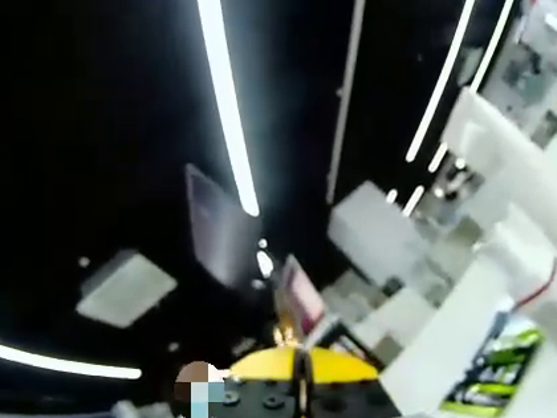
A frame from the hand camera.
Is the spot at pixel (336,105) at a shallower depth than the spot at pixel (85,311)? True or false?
False
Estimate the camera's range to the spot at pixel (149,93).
About 1.9 m.
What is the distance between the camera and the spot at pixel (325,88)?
Depth: 3.0 m.
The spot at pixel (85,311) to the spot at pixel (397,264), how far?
approx 4.3 m
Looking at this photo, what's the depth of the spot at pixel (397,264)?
Looks like 4.1 m.
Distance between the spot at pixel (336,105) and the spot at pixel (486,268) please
I'd say 3.2 m.
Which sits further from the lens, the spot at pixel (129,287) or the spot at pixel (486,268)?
The spot at pixel (129,287) is further away.
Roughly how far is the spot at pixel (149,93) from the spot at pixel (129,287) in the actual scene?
About 1.9 m apart.
